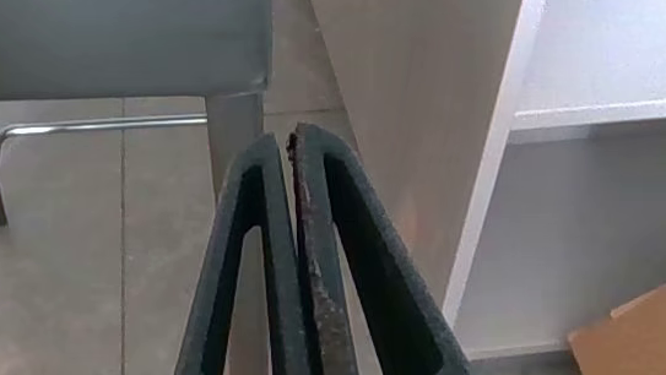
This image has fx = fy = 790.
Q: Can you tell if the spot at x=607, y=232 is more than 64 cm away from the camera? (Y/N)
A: Y
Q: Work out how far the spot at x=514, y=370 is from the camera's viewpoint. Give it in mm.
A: 1011 mm
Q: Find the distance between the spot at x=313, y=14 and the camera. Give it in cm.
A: 155.6 cm
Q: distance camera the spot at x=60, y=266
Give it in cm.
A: 107.3 cm
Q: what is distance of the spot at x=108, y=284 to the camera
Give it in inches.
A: 41.6 in
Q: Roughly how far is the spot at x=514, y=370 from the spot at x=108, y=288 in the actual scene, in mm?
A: 534 mm
